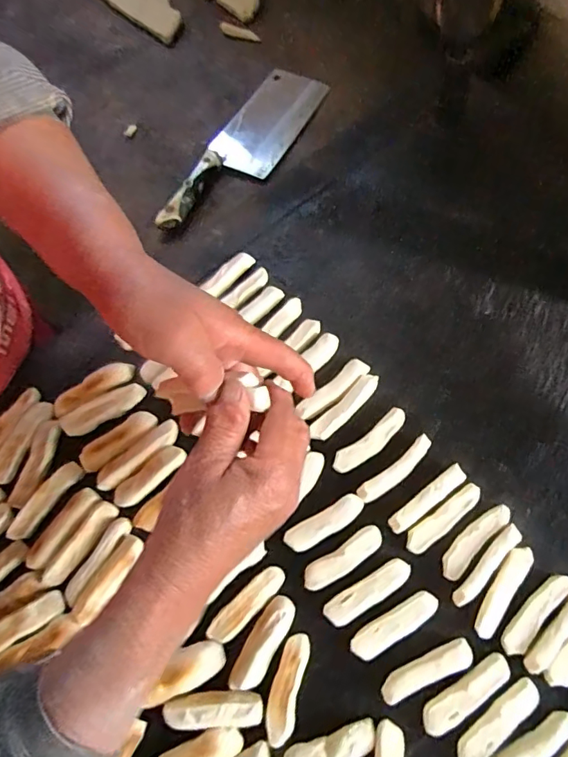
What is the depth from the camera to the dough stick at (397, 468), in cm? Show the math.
Edges: (361, 500), (430, 441)
Actual span across the view ≈ 7.4 cm
Apparent span = √((430 − 361)² + (500 − 441)²) = 91 px
Focal length ≈ 490 px
Distance = focal length × actual span ÷ apparent span = 490 × 7.4 ÷ 91 = 39.8 cm
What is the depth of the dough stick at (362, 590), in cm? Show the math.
Edges: (327, 619), (409, 565)
Actual span across the view ≈ 7.3 cm
Apparent span = √((409 − 327)² + (619 − 565)²) = 98 px
Distance = focal length × actual span ÷ apparent span = 490 × 7.3 ÷ 98 = 36.5 cm
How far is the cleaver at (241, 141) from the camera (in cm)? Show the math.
Edges: (305, 77), (168, 232)
Actual span across the view ≈ 26.8 cm
Apparent span = √((305 − 168)² + (232 − 77)²) = 207 px
Distance = focal length × actual span ÷ apparent span = 490 × 26.8 ÷ 207 = 63.4 cm
